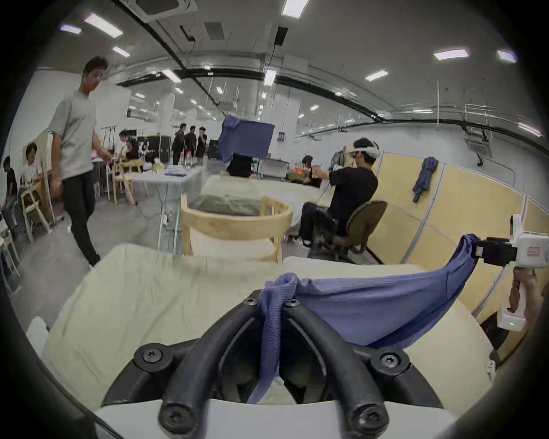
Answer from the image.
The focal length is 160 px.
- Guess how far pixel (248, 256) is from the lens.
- 79 cm
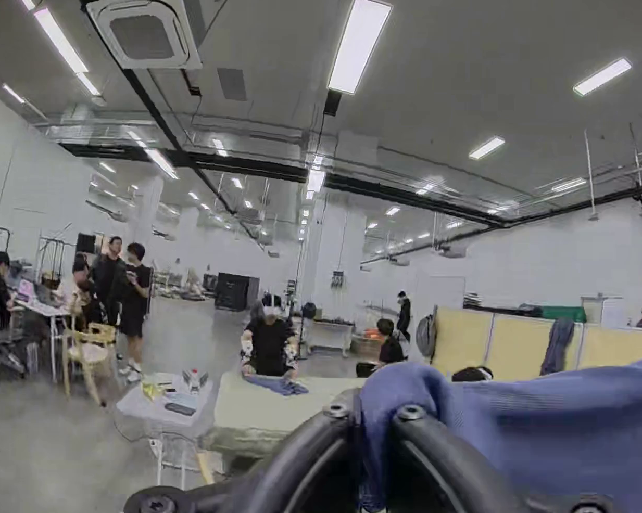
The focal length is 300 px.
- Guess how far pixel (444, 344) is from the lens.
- 289 cm
